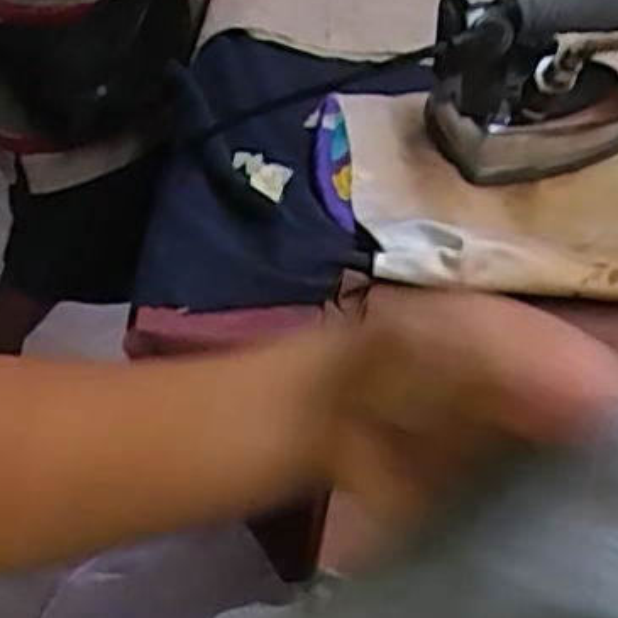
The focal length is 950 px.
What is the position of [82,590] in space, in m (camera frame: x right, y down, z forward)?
(-0.306, 0.379, 1.251)

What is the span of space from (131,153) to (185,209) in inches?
16.57

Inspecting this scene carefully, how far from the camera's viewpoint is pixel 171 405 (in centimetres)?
30.4

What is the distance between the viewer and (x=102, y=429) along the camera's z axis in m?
0.31

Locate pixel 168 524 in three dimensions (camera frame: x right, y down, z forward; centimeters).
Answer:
(-4.7, 7.2, 31.2)

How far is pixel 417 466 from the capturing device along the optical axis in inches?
10.08

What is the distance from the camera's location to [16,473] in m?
0.32

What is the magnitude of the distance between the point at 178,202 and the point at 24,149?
20.75 inches

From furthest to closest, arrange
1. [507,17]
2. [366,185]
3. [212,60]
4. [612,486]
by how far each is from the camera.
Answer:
[212,60], [366,185], [507,17], [612,486]

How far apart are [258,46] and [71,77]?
10.41 inches

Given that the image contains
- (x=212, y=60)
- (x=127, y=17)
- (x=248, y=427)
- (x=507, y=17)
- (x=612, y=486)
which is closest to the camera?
(x=612, y=486)

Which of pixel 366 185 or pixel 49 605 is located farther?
pixel 49 605

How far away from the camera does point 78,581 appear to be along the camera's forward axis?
1249 mm

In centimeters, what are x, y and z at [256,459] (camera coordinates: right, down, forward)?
(-1.6, 4.7, 29.2)

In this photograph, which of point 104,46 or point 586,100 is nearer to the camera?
point 586,100

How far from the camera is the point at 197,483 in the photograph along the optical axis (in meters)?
0.30

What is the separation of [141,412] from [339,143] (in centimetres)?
49.7

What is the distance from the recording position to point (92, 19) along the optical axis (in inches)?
44.08

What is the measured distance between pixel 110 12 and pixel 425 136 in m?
0.49

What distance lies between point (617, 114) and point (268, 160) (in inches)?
11.62

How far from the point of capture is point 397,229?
692 millimetres

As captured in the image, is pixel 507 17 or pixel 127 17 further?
pixel 127 17

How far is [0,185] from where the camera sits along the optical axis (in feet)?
8.33
